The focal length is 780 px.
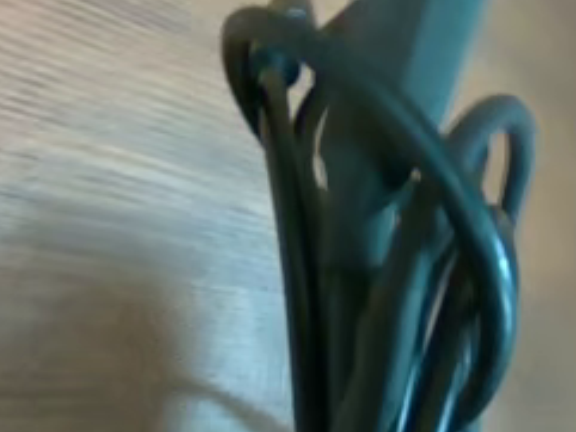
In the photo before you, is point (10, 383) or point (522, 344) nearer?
point (10, 383)

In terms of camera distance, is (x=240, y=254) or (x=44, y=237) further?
(x=240, y=254)

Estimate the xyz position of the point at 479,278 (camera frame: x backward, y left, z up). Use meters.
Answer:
(-0.081, -0.020, -0.007)

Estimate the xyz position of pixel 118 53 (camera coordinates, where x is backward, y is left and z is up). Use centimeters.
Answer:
(-22.3, 4.7, 4.5)

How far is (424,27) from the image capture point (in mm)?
90

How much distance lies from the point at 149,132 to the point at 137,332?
59 mm

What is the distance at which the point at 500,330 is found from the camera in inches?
3.26

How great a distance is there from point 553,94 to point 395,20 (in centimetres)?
34.2

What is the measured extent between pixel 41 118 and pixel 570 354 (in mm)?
335

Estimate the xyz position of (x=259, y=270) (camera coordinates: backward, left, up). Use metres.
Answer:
(-0.262, 0.009, -0.019)

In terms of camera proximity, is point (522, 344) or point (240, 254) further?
point (522, 344)

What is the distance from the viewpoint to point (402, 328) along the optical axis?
0.08m

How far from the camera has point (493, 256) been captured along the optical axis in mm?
80

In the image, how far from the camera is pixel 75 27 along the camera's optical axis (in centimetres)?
21.4

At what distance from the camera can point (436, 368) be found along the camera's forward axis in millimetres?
80

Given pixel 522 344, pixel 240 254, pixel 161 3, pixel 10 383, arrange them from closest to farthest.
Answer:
pixel 10 383 → pixel 161 3 → pixel 240 254 → pixel 522 344

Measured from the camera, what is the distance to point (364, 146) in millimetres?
87

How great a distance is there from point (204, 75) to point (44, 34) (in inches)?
2.05

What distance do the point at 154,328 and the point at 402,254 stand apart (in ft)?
0.53

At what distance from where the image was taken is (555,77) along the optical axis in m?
0.41

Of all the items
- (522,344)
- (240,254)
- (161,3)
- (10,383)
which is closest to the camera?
(10,383)

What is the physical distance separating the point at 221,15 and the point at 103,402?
0.12m

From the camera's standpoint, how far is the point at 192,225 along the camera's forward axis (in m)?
0.24
